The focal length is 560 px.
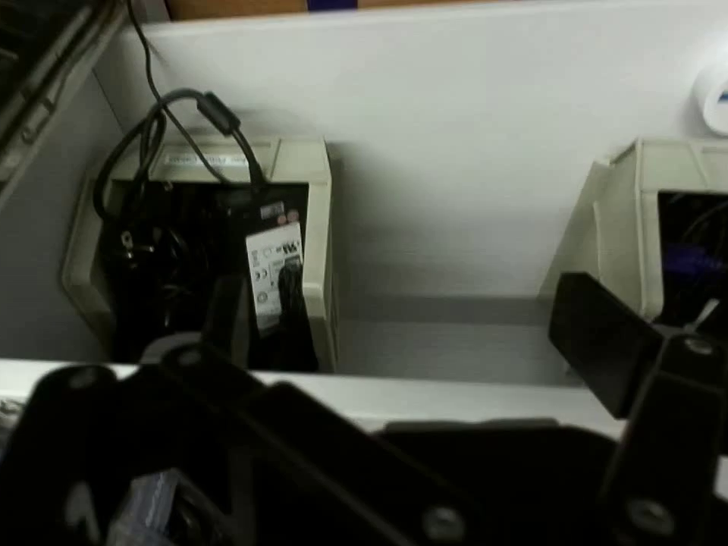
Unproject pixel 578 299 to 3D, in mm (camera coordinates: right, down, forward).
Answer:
(57, 7, 154)

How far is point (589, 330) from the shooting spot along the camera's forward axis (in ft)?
0.485

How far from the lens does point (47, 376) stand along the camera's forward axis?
10.1 cm

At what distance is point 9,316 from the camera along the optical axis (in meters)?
0.352

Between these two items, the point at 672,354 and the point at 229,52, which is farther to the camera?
the point at 229,52

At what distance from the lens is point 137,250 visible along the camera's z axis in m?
0.442

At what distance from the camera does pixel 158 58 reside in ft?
1.492

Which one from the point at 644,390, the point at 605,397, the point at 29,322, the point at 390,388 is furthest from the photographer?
the point at 29,322

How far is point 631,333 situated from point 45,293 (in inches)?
15.39

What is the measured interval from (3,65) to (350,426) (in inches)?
14.24

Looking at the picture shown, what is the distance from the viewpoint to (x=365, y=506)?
0.232ft

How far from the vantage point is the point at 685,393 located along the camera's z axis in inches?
3.86

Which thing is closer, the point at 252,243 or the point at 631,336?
the point at 631,336

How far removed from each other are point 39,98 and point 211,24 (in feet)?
0.515

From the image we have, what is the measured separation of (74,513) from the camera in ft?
0.235

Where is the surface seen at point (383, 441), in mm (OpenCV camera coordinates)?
(3, 25, 81)

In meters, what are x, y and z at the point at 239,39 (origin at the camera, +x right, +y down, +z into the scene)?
(-0.101, -0.188, 0.443)

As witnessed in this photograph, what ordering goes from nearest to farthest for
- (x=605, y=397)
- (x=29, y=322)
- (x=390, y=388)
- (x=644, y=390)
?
(x=644, y=390) → (x=605, y=397) → (x=390, y=388) → (x=29, y=322)

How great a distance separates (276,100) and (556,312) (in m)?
0.372

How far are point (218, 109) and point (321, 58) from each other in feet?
0.323

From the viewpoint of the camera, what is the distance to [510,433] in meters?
0.095
